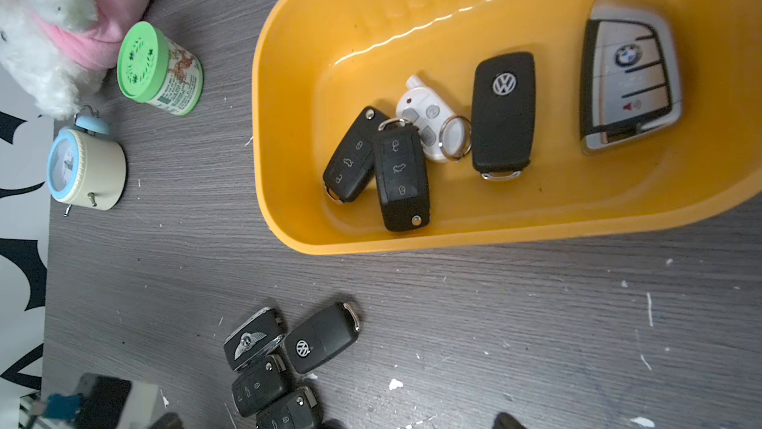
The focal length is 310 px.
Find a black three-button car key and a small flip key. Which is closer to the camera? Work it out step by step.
Black three-button car key: pixel (261, 385), depth ≈ 27.4 cm
Small flip key: pixel (400, 163), depth ≈ 20.3 cm
Depths: 20.3 < 27.4
Closer: small flip key
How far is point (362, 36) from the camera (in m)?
0.23
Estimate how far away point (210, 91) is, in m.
0.34
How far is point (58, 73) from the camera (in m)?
0.35
